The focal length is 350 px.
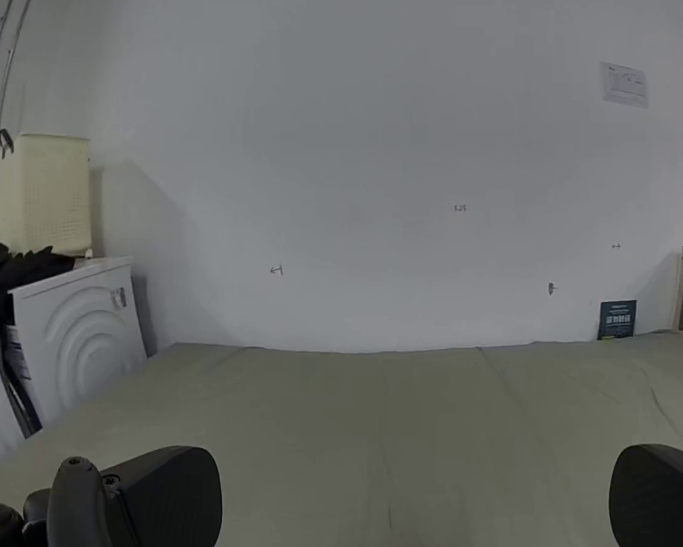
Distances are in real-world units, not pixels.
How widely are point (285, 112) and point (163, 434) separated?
1.051 meters

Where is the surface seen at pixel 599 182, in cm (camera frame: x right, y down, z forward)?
(90.0, -34.0, 96.7)

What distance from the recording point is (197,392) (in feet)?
2.895

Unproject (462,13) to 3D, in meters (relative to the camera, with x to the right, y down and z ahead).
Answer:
(0.378, -0.944, 0.964)

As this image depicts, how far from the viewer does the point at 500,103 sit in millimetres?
1001

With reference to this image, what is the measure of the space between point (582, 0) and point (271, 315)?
1736 mm

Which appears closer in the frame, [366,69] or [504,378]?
[504,378]

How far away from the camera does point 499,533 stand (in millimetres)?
370

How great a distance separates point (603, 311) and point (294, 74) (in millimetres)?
1449

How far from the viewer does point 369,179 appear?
1135 mm

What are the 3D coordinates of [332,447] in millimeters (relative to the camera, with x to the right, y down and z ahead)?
(-31, 344, 638)

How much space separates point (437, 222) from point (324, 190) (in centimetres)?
40.0

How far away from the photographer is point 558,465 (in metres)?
0.474

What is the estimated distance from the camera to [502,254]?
3.559ft

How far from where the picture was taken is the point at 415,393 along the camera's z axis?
2.687 feet

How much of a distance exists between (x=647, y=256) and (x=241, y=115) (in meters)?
1.634

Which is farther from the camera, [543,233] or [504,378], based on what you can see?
[543,233]

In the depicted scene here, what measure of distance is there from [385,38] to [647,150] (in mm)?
1070

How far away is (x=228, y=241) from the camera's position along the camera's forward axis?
1271mm

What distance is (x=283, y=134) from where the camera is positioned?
45.95 inches
